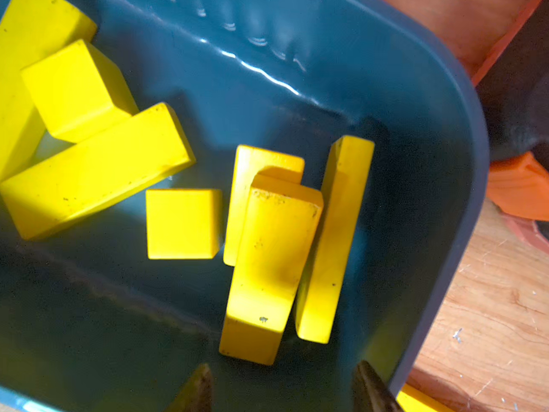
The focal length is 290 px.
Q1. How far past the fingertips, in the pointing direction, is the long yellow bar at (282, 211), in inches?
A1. 1.6

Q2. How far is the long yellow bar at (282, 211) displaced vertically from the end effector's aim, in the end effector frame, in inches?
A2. up: 1.5

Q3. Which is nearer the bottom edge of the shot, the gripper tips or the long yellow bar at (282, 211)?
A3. the gripper tips

